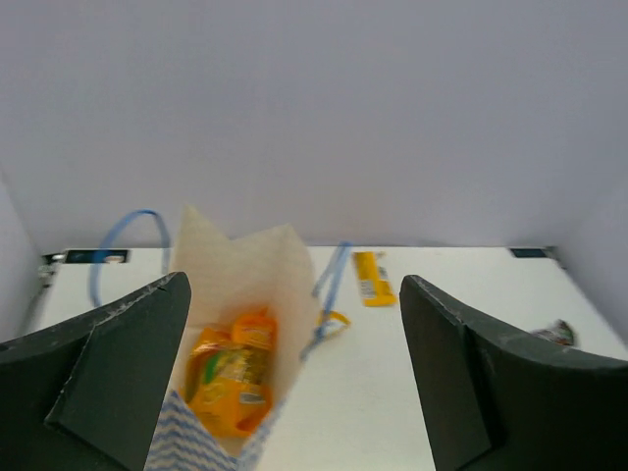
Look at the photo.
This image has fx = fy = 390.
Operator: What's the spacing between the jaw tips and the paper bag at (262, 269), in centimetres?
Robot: Around 33.3 cm to the paper bag at (262, 269).
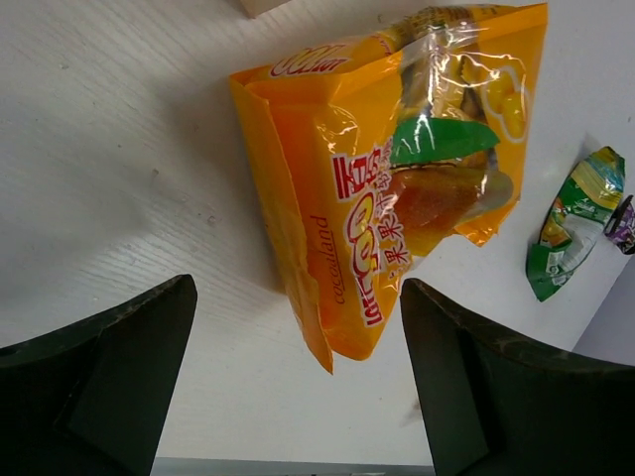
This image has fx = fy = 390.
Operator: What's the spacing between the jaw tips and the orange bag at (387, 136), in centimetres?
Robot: Around 6.5 cm to the orange bag at (387, 136).
